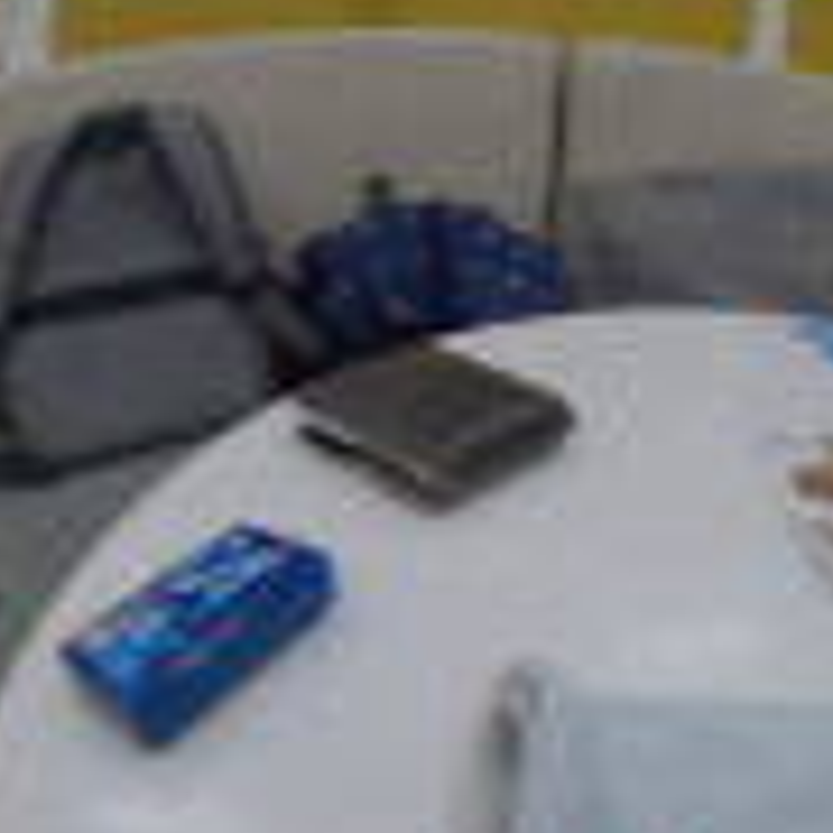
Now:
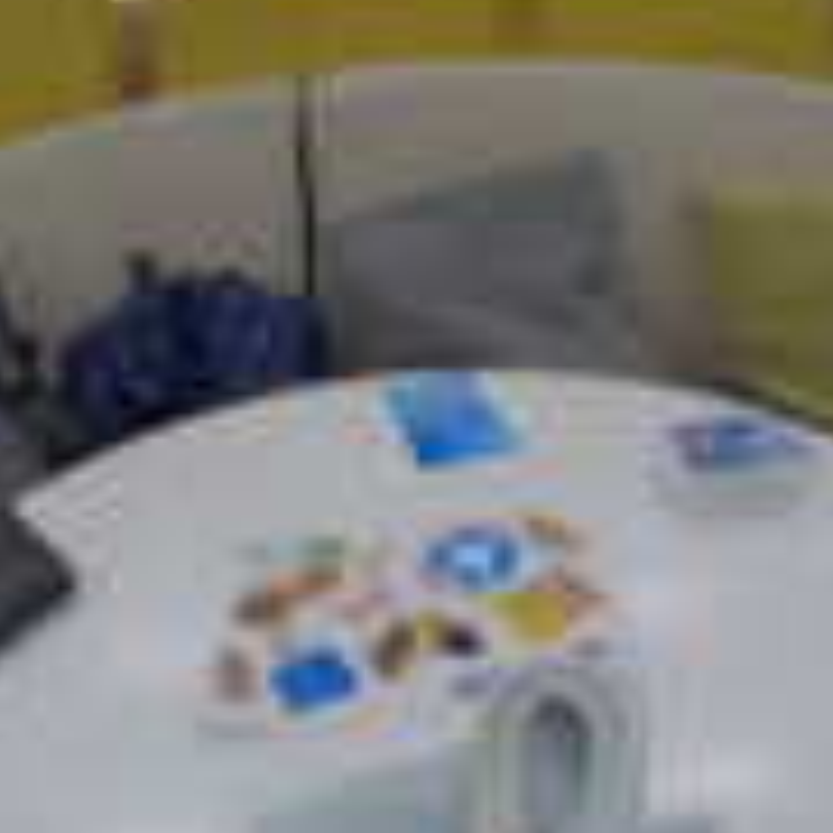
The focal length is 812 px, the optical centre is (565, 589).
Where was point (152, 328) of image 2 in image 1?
[413, 245]
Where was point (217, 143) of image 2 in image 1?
[475, 81]
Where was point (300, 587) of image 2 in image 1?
out of view
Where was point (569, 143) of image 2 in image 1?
[818, 152]
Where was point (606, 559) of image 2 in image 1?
out of view
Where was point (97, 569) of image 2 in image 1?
[575, 424]
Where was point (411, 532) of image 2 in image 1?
out of view
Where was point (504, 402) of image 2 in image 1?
out of view
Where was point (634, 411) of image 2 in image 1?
out of view
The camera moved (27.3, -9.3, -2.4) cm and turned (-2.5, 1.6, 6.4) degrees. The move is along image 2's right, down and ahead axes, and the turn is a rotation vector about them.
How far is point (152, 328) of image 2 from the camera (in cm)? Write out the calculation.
Match in image 1: (413, 245)
Lens distortion: too large to triangulate
Depth by eye ≈ 92.0 cm
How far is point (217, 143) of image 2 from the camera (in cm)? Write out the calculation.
Match in image 1: (475, 81)
Lens distortion: too large to triangulate
Depth by eye ≈ 97.9 cm
